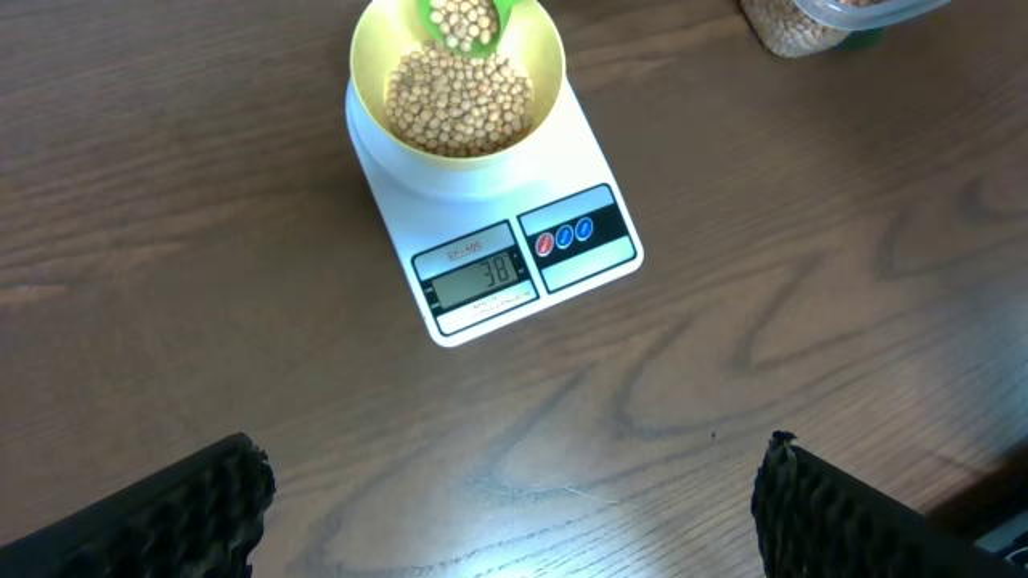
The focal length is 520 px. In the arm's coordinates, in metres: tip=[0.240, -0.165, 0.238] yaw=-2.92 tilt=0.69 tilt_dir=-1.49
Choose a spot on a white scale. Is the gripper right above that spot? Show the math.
White scale: pixel (511, 232)
Where the gripper would land: (471, 426)
Offset right in the picture ≈ 0.021 m
Offset up in the picture ≈ 0.122 m
Picture right, in the arm's axes = (cos(yaw), sin(yaw)) = (cos(-2.92), sin(-2.92)) = (-0.976, -0.220)
Picture up, in the arm's axes = (-sin(yaw), cos(yaw)) = (0.220, -0.976)
Move = offset right × picture right + offset up × picture up = 0.021 × (-0.976, -0.220) + 0.122 × (0.220, -0.976) = (0.006, -0.124) m
New position = tip + move = (0.240, -0.165) + (0.006, -0.124) = (0.246, -0.289) m
Distance to move = √(0.006² + (-0.124)²) = 0.124 m
Lined up (within 0.02 m)? 0.124 ≥ 0.02, so no
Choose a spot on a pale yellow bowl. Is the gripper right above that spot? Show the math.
Pale yellow bowl: pixel (391, 32)
Where the gripper would land: (471, 426)
Offset right in the picture ≈ -0.056 m
Offset up in the picture ≈ 0.227 m
Picture right, in the arm's axes = (cos(yaw), sin(yaw)) = (cos(-2.92), sin(-2.92)) = (-0.976, -0.220)
Picture up, in the arm's axes = (-sin(yaw), cos(yaw)) = (0.220, -0.976)
Move = offset right × picture right + offset up × picture up = -0.056 × (-0.976, -0.220) + 0.227 × (0.220, -0.976) = (0.105, -0.209) m
New position = tip + move = (0.240, -0.165) + (0.105, -0.209) = (0.345, -0.374) m
Distance to move = √(0.105² + (-0.209)²) = 0.234 m
Lined up (within 0.02 m)? 0.234 ≥ 0.02, so no
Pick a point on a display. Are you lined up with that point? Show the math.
Display: pixel (490, 273)
Where the gripper would land: (471, 426)
Offset right in the picture ≈ 0.009 m
Offset up in the picture ≈ 0.095 m
Picture right, in the arm's axes = (cos(yaw), sin(yaw)) = (cos(-2.92), sin(-2.92)) = (-0.976, -0.220)
Picture up, in the arm's axes = (-sin(yaw), cos(yaw)) = (0.220, -0.976)
Move = offset right × picture right + offset up × picture up = 0.009 × (-0.976, -0.220) + 0.095 × (0.220, -0.976) = (0.012, -0.095) m
New position = tip + move = (0.240, -0.165) + (0.012, -0.095) = (0.252, -0.260) m
Distance to move = √(0.012² + (-0.095)²) = 0.096 m
Lined up (within 0.02 m)? 0.096 ≥ 0.02, so no
